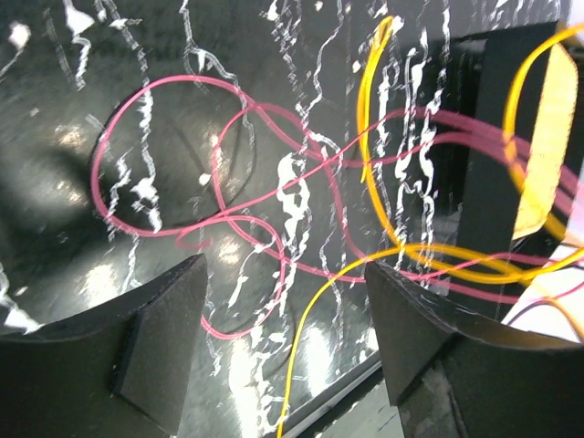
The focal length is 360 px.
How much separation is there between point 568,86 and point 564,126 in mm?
53

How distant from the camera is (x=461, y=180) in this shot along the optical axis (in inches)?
15.73

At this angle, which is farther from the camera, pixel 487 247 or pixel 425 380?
pixel 487 247

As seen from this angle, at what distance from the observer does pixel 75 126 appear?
0.465 ft

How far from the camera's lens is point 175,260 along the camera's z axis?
18.4 centimetres

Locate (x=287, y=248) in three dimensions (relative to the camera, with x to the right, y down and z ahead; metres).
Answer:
(-0.004, 0.017, 0.237)

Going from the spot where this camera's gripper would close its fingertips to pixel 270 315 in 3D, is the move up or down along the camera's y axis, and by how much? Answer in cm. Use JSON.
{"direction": "down", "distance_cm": 4.3}

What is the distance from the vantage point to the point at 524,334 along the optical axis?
0.074 m

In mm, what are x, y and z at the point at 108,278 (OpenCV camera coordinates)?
(-85, 26, 163)

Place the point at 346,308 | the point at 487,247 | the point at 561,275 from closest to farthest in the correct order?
the point at 346,308 < the point at 487,247 < the point at 561,275

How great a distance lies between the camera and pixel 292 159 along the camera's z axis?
0.732ft

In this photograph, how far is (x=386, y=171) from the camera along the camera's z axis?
295 millimetres

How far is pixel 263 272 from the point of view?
8.93 inches

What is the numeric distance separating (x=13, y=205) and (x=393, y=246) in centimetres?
28.0

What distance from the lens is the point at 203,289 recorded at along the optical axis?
139 millimetres

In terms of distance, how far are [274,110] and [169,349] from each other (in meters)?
0.147

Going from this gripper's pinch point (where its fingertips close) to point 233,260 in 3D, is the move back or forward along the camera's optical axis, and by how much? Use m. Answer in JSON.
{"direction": "forward", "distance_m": 0.060}

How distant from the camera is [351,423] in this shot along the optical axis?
34.2 centimetres

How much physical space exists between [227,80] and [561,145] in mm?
467

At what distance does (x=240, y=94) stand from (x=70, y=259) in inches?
4.49

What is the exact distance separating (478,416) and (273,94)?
7.17 inches

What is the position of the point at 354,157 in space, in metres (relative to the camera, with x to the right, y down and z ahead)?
(0.045, -0.048, 0.263)

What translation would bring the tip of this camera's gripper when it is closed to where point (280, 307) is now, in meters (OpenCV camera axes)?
(-0.007, 0.039, 0.095)

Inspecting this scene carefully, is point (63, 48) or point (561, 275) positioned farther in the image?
point (561, 275)

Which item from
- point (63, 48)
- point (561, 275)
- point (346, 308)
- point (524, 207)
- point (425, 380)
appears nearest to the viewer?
point (425, 380)

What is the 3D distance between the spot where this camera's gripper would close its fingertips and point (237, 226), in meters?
0.066

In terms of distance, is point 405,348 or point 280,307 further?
point 280,307
